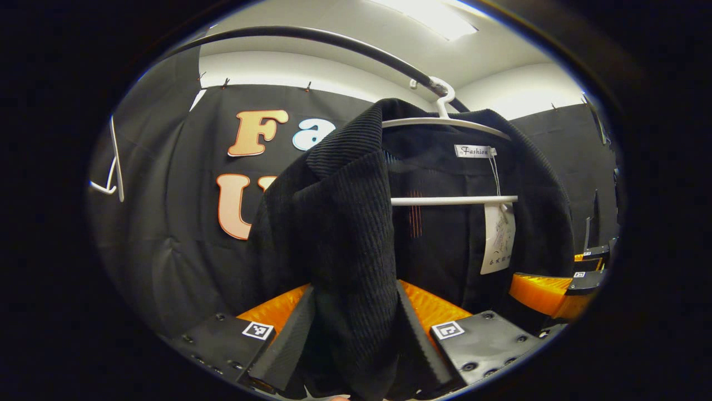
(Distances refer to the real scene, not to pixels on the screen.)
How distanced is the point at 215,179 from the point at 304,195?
2.260ft

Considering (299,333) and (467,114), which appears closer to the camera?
(299,333)

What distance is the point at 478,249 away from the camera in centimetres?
14.3

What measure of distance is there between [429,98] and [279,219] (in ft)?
9.319

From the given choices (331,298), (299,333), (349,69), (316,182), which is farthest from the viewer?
(349,69)

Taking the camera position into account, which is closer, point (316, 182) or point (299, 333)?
point (299, 333)

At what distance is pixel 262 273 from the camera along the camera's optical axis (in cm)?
13.1

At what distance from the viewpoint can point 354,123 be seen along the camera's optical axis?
132 millimetres

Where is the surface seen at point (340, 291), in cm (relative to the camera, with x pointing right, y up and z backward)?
(-1.0, -6.6, -10.5)

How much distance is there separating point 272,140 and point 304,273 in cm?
71.4

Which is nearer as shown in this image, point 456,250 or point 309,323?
point 309,323

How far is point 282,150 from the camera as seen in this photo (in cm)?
67.3

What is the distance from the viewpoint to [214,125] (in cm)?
54.7

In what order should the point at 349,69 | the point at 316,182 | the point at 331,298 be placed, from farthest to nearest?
the point at 349,69 → the point at 316,182 → the point at 331,298

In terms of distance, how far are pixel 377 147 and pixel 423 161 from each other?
68 millimetres

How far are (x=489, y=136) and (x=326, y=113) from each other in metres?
0.862

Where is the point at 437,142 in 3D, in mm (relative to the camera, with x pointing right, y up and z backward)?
(83, 69, -157)

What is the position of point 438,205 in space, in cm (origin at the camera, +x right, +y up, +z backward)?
(7.8, -0.3, -15.5)

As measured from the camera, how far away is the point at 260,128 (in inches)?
25.19

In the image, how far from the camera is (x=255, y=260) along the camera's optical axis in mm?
135

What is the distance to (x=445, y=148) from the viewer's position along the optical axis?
6.14 inches

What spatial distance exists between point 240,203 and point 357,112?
82.8cm

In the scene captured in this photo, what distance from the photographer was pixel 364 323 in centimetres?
8.9
